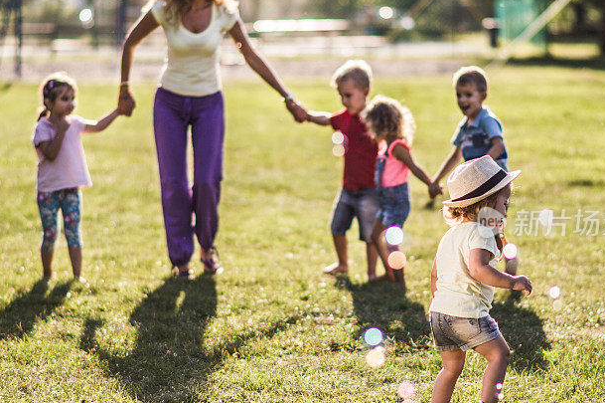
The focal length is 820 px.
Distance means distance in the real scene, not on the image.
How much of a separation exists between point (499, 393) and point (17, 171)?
772cm

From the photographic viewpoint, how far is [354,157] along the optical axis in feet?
20.9

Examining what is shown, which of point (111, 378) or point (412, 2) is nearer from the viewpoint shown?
point (111, 378)

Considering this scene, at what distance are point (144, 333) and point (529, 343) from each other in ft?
7.96

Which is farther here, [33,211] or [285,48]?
[285,48]

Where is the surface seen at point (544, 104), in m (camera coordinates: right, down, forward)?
(4.70, -1.87, 15.94)

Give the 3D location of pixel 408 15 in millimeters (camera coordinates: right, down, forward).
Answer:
(4407, -7699, 34154)

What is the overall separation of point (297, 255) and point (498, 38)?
28550 mm

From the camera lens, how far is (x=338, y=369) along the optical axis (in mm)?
4736

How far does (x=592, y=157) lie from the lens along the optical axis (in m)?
11.1

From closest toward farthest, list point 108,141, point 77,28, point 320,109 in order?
point 108,141
point 320,109
point 77,28

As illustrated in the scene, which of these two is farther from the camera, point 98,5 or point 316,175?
point 98,5

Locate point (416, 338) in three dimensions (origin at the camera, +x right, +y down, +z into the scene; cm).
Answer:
(73, 87, 518)

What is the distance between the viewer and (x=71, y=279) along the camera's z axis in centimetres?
630

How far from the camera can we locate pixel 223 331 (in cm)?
524

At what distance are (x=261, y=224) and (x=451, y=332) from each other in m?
4.30

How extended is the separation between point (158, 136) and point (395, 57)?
21454 millimetres

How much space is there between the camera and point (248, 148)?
39.7 feet

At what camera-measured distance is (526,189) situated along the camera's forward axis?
9311 mm

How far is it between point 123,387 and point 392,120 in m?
2.79

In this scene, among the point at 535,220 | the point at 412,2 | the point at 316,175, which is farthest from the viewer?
the point at 412,2

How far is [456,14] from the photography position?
3731cm

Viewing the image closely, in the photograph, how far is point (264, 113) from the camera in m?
15.6
